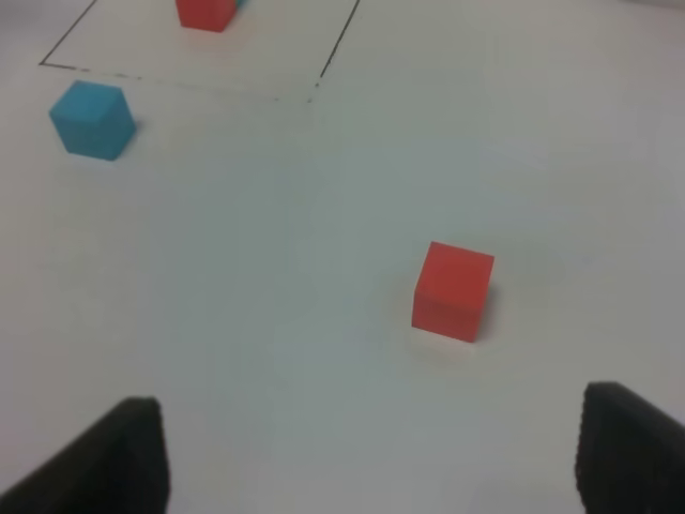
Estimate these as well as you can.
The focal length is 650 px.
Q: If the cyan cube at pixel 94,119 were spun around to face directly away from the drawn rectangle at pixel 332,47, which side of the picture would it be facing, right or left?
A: Left.
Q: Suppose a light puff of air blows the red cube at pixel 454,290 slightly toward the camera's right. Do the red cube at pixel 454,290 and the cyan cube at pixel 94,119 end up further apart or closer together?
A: Further apart.
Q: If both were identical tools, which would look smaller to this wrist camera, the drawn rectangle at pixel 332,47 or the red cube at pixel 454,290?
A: The drawn rectangle.
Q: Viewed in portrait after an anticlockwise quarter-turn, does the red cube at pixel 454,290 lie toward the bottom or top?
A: Top.
